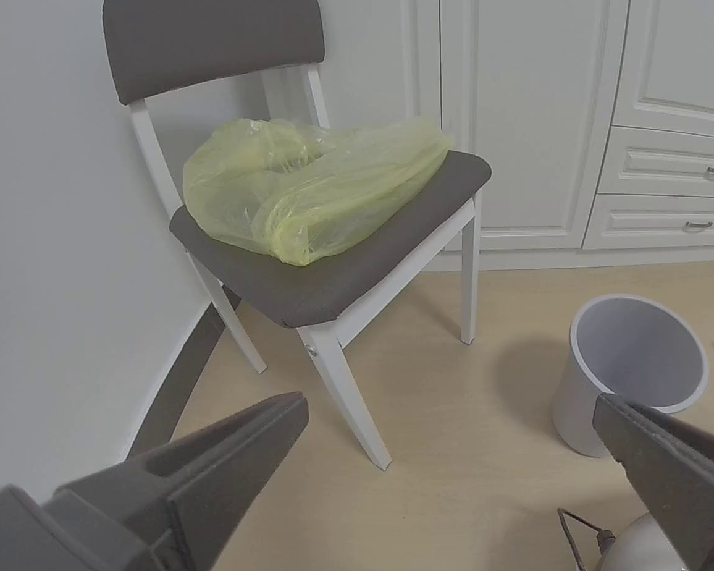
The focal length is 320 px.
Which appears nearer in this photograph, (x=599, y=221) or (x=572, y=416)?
(x=572, y=416)

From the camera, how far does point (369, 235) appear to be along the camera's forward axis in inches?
12.52

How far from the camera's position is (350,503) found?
0.524m

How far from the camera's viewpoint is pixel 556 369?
0.603m

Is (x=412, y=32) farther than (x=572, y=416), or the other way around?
(x=412, y=32)

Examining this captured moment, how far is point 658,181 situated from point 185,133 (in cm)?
119.7

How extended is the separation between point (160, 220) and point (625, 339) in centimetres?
98.4

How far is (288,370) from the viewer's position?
76.8 centimetres

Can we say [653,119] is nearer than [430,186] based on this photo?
No

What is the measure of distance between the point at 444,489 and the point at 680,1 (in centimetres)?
109.0

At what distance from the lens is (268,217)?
26.2cm

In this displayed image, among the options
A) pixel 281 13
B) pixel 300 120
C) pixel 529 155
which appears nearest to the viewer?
pixel 281 13

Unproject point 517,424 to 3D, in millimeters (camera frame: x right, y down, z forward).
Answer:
(291, 280, 545)

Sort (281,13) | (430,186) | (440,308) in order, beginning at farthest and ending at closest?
(440,308) > (281,13) > (430,186)

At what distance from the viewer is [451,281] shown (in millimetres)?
876

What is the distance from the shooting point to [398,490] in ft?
1.715

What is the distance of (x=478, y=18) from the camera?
0.451 meters

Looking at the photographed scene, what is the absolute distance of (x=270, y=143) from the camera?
0.430 meters

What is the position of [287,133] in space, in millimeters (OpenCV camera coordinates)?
(-109, -213, 439)

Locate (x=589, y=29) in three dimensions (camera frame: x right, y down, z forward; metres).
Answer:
(0.428, -0.507, 0.391)

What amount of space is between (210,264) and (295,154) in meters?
0.201

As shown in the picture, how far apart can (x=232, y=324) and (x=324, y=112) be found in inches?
18.57

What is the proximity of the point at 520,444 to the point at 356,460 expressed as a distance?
12.04 inches
